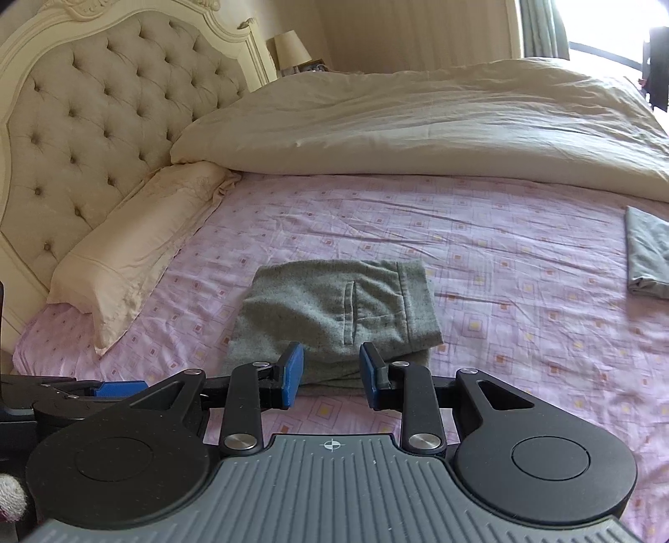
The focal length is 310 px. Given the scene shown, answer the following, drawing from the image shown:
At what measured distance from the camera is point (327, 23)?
1.888 metres

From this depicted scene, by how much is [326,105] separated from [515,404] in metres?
1.198

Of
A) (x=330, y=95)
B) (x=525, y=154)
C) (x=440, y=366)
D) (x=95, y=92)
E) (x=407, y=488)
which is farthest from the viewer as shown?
(x=330, y=95)

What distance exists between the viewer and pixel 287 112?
40.30 inches

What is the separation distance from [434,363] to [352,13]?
8.247ft

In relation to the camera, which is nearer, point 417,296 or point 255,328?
point 417,296

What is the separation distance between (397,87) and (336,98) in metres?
0.240

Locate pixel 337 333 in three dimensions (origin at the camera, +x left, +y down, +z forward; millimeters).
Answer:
(-7, 70, 396)

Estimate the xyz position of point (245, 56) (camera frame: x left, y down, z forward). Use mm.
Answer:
(466, -1204, 1321)

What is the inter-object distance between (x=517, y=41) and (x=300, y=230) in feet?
6.293

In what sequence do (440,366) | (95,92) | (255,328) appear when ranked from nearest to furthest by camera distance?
(440,366)
(255,328)
(95,92)

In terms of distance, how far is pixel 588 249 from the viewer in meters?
0.426

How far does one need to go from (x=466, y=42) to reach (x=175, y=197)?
1.982 meters

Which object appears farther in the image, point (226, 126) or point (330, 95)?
point (330, 95)

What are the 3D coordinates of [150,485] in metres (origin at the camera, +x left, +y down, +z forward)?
(0.032, 0.037, 0.040)

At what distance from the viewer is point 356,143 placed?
75.1cm

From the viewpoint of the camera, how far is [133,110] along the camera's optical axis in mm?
859

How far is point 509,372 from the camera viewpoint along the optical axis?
0.344 metres

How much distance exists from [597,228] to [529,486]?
663 mm

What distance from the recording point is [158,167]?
102.5 cm

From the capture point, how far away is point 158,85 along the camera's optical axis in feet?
3.008

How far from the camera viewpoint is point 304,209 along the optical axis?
717 mm
